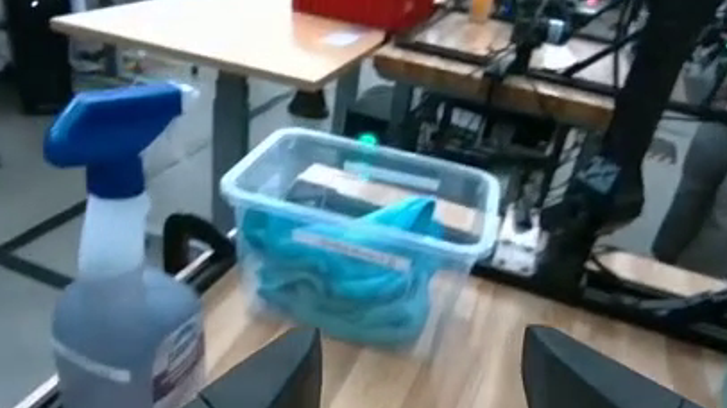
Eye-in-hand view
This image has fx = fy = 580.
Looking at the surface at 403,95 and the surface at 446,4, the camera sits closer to the surface at 403,95.
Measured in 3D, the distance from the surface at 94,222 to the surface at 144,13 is 5 feet.
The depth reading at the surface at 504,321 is 2 feet.
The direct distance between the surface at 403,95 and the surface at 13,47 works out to 7 feet.
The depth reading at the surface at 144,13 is 6 feet.
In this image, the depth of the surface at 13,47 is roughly 10 feet.
